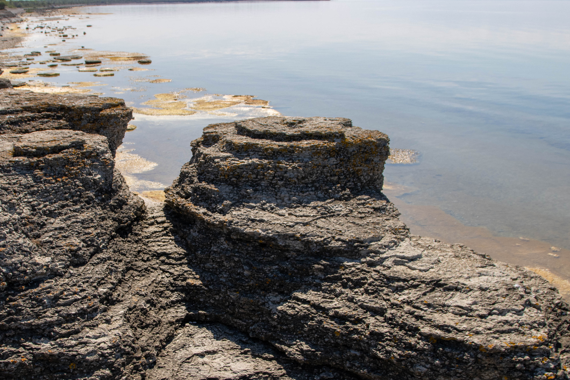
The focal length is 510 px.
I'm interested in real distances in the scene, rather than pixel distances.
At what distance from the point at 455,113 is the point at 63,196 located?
123 ft

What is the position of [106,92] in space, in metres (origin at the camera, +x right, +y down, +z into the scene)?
(-14.14, -7.73, 39.86)

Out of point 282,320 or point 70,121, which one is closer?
point 282,320

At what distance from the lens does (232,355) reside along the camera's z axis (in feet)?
21.5

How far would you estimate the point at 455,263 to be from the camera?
22.0 ft

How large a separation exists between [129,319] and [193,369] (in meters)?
1.06

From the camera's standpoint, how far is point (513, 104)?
43431 millimetres

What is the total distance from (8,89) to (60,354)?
7149mm

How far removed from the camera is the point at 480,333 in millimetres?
5770

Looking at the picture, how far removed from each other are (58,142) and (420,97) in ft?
136

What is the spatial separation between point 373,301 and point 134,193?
421cm

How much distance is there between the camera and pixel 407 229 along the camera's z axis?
745 centimetres

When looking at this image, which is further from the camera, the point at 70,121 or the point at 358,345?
the point at 70,121

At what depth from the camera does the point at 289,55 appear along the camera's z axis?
7059 centimetres

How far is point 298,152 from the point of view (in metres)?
7.59

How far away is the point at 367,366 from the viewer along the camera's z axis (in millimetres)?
6177

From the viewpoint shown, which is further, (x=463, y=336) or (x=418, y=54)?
(x=418, y=54)

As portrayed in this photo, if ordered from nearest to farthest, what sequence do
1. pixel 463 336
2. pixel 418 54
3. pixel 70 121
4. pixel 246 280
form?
pixel 463 336, pixel 246 280, pixel 70 121, pixel 418 54

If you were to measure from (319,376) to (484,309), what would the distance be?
6.83 ft

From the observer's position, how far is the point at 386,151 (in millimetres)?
8069

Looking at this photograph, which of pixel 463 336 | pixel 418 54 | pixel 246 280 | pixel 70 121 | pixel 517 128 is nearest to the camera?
pixel 463 336

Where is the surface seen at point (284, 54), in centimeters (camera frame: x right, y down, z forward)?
(-37, -1833, 7194)

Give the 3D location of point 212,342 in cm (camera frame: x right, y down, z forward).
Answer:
(-98, 206, 669)
